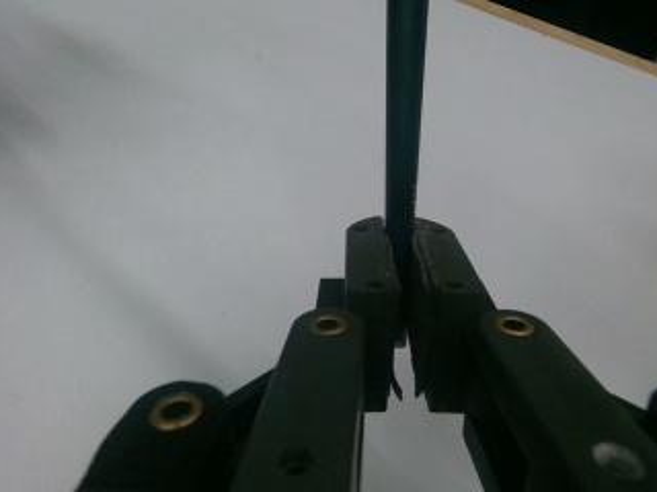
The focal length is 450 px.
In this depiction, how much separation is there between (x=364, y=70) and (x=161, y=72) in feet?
0.388

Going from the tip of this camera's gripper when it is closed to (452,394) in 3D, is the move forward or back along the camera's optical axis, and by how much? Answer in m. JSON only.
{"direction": "back", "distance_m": 0.034}

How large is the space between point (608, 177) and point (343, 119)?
139 millimetres

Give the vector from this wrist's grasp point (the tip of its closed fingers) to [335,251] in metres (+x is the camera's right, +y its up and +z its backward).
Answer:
(-0.014, 0.005, -0.060)

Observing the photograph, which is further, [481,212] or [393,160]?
[481,212]

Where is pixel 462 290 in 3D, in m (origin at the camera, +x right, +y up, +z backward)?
(0.021, -0.007, -0.069)

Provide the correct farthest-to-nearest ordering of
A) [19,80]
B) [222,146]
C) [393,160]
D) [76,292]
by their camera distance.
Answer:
[19,80] → [222,146] → [76,292] → [393,160]

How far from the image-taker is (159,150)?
20.7 cm

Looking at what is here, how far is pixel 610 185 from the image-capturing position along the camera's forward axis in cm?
21.1

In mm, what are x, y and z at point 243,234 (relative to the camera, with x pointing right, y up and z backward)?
(-32, 4, -174)

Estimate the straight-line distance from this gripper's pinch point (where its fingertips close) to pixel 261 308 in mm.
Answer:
58

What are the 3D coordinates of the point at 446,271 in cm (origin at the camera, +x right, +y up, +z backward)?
(2.0, -0.4, -7.3)

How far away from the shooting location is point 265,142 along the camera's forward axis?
21.7 cm

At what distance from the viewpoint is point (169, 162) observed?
0.660 feet

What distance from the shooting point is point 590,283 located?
0.166m

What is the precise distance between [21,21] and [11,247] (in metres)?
0.197

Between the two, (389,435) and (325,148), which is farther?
(325,148)

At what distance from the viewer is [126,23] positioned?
0.293 meters

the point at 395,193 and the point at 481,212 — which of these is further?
the point at 481,212

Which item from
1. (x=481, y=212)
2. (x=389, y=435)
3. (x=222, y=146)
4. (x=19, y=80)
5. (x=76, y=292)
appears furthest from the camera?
(x=19, y=80)

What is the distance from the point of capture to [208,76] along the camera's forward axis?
10.07 inches

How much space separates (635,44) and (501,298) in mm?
1658

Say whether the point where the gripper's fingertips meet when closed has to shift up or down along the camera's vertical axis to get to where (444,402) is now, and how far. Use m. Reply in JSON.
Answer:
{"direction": "down", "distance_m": 0.022}

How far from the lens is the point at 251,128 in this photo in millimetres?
224

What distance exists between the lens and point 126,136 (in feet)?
0.695

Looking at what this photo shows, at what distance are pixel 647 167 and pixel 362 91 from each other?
0.530ft

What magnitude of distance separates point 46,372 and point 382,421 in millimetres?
97
